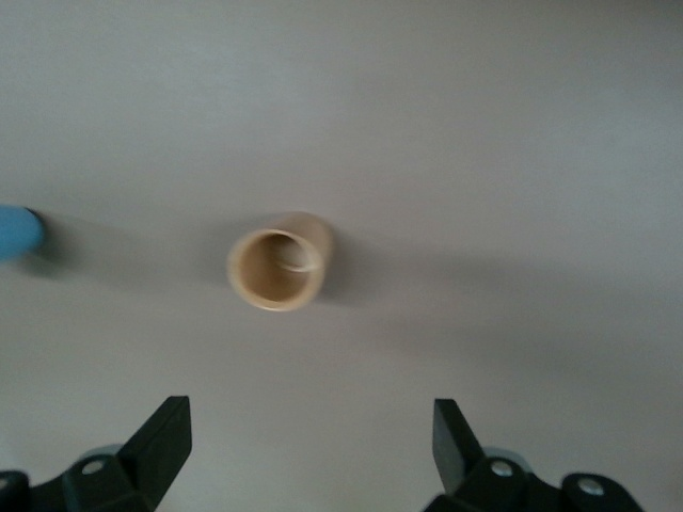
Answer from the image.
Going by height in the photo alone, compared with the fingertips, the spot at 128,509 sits lower.
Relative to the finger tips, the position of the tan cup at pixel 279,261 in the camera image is higher.
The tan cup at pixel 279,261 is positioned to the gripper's left.
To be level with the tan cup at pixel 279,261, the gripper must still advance 36 centimeters.
